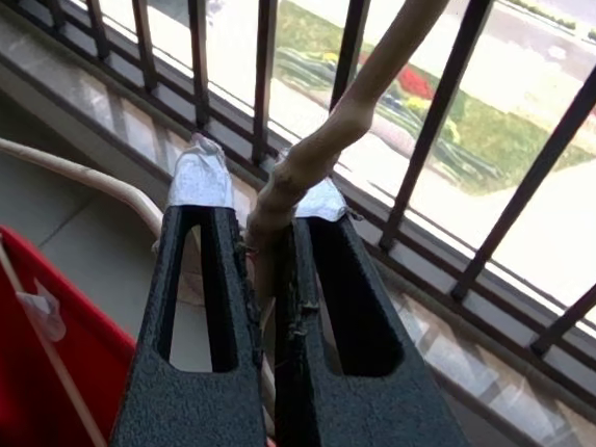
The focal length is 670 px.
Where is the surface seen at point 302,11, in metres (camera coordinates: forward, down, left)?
(0.925, -0.288, -0.007)

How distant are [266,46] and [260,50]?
1.7 cm

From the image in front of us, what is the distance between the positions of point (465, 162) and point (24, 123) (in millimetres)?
1070

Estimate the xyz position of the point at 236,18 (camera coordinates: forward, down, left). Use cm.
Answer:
(103.2, -31.6, 9.3)

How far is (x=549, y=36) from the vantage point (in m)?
0.72

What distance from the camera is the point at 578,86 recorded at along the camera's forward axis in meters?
0.74

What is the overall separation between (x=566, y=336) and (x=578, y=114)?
0.38m

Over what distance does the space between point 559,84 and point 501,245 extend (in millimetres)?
287

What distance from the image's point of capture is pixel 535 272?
3.228ft

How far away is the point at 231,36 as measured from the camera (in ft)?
3.53

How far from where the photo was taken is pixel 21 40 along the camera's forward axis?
137.4 centimetres

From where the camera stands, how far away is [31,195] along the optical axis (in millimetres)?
1485

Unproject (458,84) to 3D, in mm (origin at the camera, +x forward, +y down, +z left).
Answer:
(814, -161, -184)

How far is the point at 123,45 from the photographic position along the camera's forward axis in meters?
1.28

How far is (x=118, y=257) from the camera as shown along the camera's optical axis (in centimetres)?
142.3

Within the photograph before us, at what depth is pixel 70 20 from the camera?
4.365 feet

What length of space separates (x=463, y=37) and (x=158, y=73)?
651 mm
